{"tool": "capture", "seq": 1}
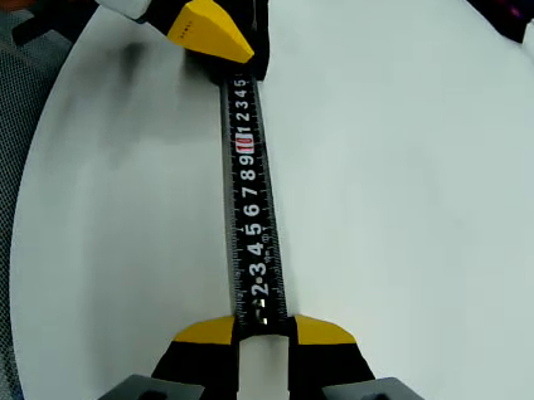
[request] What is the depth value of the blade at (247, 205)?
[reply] About 12.4 centimetres.
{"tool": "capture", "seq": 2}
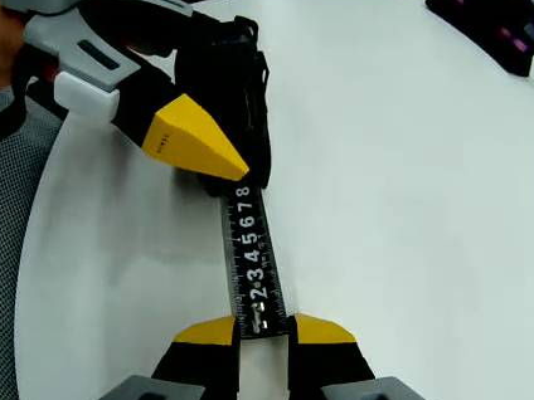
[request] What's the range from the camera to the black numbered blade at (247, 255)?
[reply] Somewhere near 12.1 centimetres.
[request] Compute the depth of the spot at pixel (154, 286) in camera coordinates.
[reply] Somewhere near 14.5 centimetres.
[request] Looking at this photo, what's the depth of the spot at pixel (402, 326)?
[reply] 12.2 centimetres or so.
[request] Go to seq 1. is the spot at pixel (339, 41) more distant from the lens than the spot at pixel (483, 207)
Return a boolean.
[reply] True
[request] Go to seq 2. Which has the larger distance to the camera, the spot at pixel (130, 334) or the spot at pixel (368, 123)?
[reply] I think the spot at pixel (368, 123).
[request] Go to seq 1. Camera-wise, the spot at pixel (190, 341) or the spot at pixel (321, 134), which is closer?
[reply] The spot at pixel (190, 341) is closer to the camera.
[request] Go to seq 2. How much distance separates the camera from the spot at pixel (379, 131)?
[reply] I'd say 18.5 centimetres.
